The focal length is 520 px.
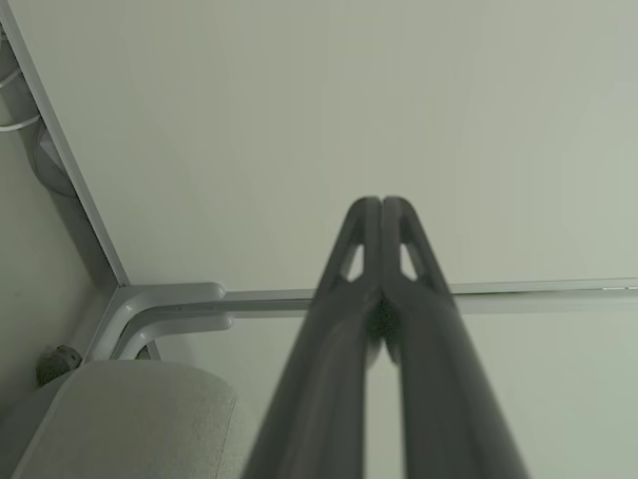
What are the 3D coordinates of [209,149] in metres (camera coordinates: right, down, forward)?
(-0.158, -0.135, 0.785)

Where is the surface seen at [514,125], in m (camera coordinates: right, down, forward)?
(0.281, -0.163, 0.699)

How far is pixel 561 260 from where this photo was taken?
2.811 feet

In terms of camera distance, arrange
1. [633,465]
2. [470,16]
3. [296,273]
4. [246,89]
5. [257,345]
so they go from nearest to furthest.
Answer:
[470,16] → [246,89] → [296,273] → [257,345] → [633,465]

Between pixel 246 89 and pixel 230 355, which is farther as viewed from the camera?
pixel 230 355

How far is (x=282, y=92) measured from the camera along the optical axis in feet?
2.327

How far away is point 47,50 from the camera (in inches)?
27.87

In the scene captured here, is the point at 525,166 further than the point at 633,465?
No

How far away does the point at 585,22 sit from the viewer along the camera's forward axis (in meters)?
0.593

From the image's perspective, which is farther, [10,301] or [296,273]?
[296,273]

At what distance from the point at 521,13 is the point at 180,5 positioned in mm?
430

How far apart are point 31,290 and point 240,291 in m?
0.321

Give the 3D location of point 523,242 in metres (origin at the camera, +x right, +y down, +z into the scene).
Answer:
(0.345, 0.006, 0.838)

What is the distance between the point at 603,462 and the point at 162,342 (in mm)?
1050

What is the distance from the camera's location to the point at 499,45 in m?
0.628

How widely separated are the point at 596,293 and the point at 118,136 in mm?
832

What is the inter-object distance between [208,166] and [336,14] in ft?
1.013

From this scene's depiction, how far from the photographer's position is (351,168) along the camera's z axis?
78.1 cm

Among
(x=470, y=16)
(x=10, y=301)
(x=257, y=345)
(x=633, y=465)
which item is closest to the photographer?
(x=470, y=16)

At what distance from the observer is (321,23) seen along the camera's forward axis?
0.639 meters

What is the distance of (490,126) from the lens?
27.80 inches

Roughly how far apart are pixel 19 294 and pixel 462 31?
2.432 feet

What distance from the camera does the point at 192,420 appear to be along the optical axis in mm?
695
